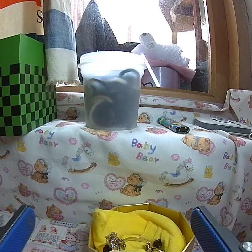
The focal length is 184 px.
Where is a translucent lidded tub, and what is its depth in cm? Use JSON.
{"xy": [112, 91], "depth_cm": 22.6}
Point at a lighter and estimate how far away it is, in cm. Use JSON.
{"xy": [173, 125], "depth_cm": 24.7}
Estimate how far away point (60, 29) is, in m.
0.220
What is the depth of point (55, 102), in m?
0.321
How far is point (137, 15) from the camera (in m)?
0.594
